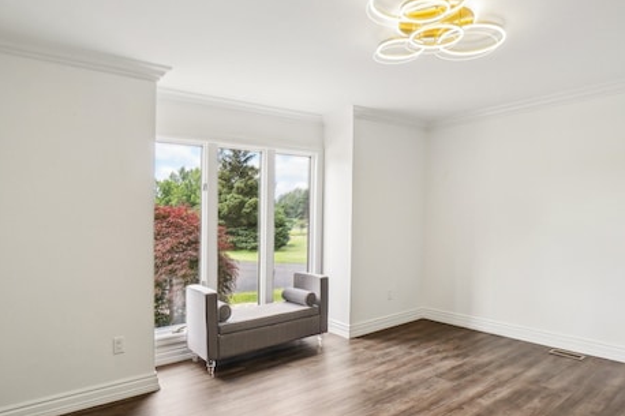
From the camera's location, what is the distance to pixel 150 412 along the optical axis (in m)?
2.95

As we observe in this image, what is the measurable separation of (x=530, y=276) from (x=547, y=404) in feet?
5.72

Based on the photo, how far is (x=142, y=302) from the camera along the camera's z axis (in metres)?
3.35

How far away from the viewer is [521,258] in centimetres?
441

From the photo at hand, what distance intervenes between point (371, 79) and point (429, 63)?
1.87 ft

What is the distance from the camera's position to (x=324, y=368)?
12.0 feet

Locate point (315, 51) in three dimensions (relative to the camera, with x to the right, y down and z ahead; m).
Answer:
(0.04, -1.12, 3.10)

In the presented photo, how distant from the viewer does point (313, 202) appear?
509 centimetres

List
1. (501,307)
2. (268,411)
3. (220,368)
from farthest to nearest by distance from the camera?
1. (501,307)
2. (220,368)
3. (268,411)

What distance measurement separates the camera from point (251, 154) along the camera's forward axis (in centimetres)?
466

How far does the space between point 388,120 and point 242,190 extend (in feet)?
6.17

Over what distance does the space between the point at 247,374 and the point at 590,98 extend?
13.3 feet

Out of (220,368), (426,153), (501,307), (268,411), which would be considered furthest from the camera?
(426,153)

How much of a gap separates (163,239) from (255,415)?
1959mm

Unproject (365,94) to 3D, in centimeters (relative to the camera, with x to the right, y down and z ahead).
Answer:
(53, -110, 419)

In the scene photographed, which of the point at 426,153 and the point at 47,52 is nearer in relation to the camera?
the point at 47,52

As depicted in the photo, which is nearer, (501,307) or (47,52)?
(47,52)

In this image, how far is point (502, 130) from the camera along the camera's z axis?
462 centimetres

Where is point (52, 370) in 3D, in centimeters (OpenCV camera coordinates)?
(-177, 112, 297)

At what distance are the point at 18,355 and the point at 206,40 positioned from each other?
2.42 m

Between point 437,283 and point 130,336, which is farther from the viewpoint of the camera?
point 437,283

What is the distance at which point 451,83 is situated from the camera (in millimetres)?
3800

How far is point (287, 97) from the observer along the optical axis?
429cm
